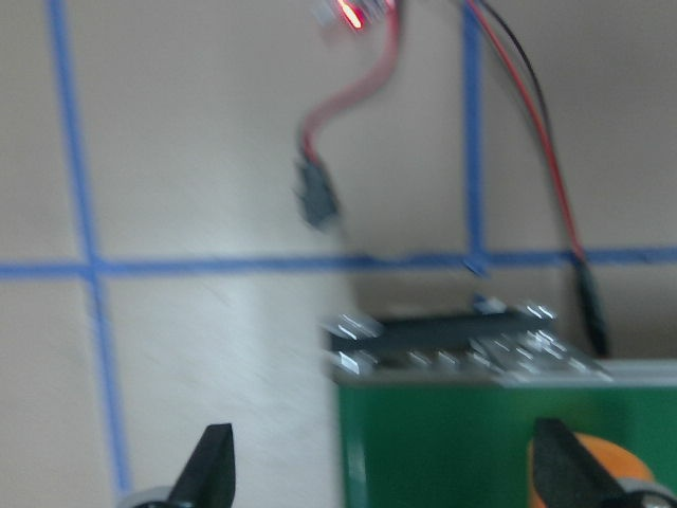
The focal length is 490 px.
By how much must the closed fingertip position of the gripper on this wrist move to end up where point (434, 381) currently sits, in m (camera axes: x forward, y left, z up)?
(0.075, -0.032, -0.003)

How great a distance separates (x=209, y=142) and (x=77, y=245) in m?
0.107

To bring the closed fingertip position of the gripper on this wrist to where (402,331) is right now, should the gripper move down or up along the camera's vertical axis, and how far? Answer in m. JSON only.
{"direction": "up", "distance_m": 0.020}

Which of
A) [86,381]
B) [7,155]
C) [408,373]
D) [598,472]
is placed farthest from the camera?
[86,381]

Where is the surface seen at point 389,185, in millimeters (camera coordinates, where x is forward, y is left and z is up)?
(295, -29, 42)

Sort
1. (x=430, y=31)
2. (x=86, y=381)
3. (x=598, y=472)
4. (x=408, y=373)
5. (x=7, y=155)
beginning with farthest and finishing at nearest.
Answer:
(x=86, y=381), (x=7, y=155), (x=430, y=31), (x=408, y=373), (x=598, y=472)

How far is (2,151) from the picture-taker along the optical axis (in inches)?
11.83

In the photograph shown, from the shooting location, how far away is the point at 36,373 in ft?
1.057

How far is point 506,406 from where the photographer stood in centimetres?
23.4

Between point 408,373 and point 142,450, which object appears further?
point 142,450

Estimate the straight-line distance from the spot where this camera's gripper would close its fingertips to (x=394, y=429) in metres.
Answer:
0.084

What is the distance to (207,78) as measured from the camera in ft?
0.947

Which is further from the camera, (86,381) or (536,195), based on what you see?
(86,381)

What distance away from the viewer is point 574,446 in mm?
125

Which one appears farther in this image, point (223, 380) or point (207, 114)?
point (223, 380)

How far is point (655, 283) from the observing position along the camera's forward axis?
0.976ft

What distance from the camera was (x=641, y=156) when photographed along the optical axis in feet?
0.940

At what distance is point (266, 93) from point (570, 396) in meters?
0.230

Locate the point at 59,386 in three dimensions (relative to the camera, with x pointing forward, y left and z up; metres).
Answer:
(0.323, 0.186, -0.086)

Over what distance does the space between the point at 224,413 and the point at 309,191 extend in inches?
6.15

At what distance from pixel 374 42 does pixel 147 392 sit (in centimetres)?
26.0

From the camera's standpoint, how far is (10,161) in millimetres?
301

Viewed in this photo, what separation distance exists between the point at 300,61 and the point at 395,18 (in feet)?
0.193

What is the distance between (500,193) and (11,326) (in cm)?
32.2

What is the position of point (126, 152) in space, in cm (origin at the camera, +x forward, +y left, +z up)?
(29.7, 13.0, 6.3)

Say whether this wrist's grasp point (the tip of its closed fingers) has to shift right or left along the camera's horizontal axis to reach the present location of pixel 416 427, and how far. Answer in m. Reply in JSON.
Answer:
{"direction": "right", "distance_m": 0.024}

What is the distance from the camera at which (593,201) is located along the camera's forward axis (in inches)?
11.48
